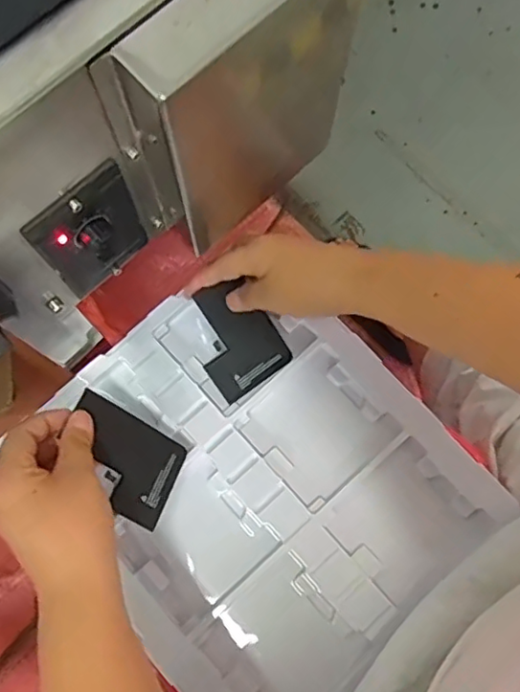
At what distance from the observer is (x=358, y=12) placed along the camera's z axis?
1.119 m

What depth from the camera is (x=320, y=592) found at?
0.443m

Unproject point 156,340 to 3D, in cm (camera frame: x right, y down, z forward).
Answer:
(-8.4, -0.4, 48.7)

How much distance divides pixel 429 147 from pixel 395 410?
0.771 metres

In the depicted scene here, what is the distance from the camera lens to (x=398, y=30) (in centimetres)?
114.7

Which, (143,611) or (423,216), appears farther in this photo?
(423,216)

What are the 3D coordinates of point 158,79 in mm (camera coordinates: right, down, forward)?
(-41, -107, 245)

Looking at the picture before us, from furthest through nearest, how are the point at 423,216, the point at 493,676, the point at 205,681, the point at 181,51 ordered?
the point at 423,216
the point at 205,681
the point at 493,676
the point at 181,51

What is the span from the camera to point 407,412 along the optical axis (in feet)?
1.566

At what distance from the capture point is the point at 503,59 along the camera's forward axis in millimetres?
1145

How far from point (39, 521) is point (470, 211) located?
941mm

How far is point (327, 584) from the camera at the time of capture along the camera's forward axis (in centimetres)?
44.4

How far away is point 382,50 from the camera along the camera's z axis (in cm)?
112.7

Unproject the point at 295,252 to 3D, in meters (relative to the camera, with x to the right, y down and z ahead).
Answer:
(0.023, -0.062, 0.403)

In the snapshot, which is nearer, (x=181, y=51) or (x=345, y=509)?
(x=181, y=51)

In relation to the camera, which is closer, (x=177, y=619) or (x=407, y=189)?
(x=177, y=619)

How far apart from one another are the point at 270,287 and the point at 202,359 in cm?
11.5

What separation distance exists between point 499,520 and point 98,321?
26.93 inches

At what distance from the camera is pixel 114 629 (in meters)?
0.304

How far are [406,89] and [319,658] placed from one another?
99.8 centimetres

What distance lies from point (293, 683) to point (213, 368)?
9.52 inches

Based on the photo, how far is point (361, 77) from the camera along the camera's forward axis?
1110 mm

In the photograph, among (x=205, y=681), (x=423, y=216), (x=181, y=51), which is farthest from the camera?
(x=423, y=216)
